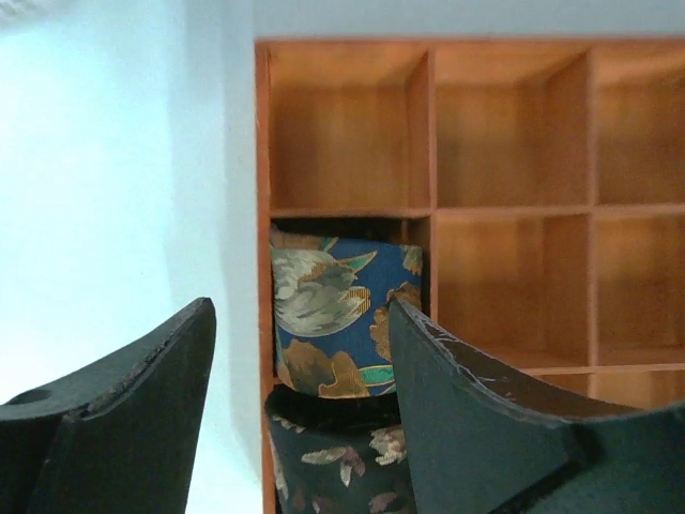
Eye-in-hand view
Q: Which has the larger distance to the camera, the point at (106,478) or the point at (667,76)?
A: The point at (667,76)
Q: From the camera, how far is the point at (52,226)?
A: 0.263 m
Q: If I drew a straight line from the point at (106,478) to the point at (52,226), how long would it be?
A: 0.244 m
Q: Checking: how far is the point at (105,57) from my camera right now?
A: 0.264 m
